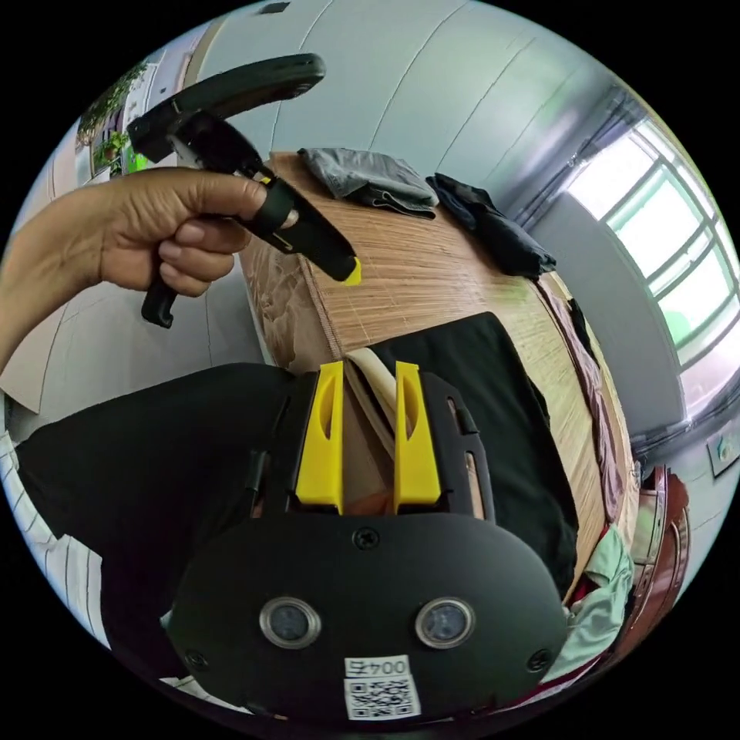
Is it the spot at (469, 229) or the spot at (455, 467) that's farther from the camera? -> The spot at (469, 229)
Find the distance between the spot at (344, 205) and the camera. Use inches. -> Approximately 15.0 inches
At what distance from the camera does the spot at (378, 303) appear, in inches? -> Approximately 11.4 inches
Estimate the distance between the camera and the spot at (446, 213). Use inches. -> Approximately 23.3 inches
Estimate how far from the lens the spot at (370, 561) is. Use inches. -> Approximately 1.6 inches
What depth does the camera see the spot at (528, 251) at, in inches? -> Approximately 18.4 inches
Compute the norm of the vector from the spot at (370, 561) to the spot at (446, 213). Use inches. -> Approximately 33.7 inches
